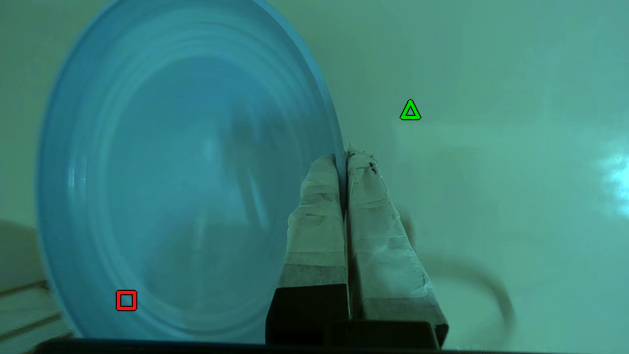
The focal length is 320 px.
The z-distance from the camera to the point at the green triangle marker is 170 millimeters.
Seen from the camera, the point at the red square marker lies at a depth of 192 millimeters.
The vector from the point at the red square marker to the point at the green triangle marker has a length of 202 millimeters.
